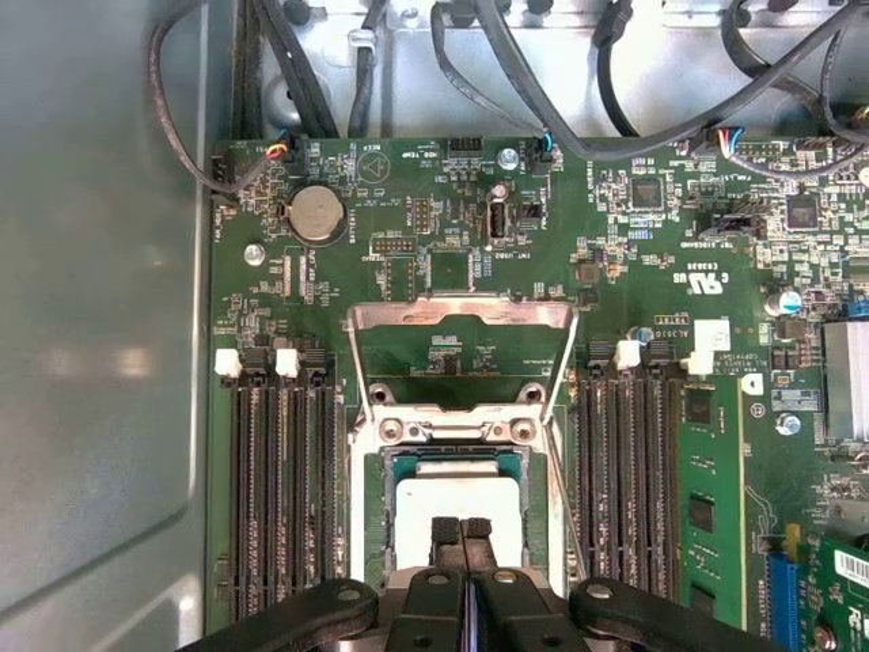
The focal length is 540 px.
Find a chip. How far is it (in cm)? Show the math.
Position in the image: (801, 204)
Endpoints: (802, 194), (802, 228)
Apparent span = 228 - 194 = 34 px
True span ≈ 1.3 cm
Depth = focal length * true span / apparent span = 540 * 1.3 / 34 = 20.6 cm
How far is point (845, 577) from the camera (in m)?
0.16
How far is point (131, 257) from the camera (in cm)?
15.3
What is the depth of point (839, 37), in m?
0.20
